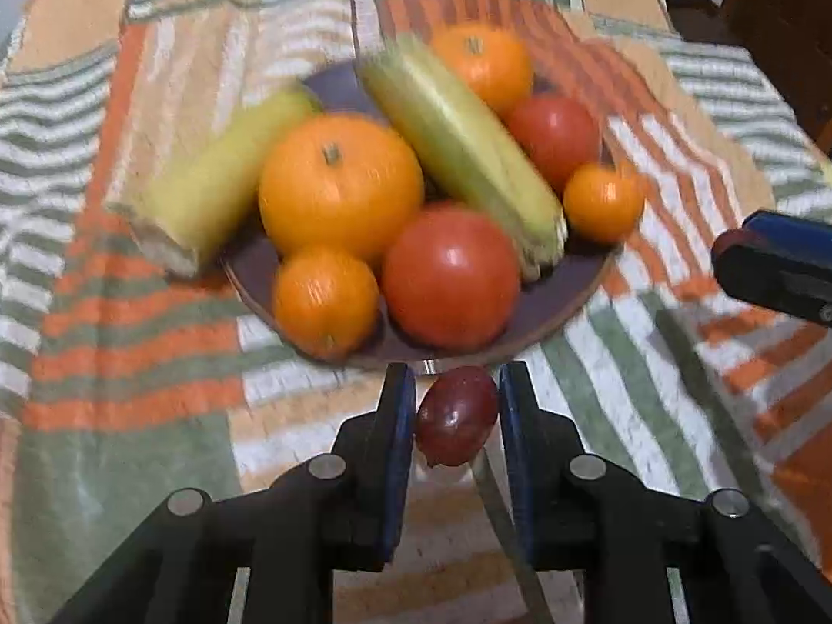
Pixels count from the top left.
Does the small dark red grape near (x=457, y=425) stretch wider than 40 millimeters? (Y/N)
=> N
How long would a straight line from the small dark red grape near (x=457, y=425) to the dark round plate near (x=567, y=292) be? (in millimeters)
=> approx 91 millimeters
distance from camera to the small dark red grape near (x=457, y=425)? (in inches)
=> 4.4 inches or so.
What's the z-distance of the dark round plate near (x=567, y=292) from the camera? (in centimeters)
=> Roughly 18.6 centimeters.
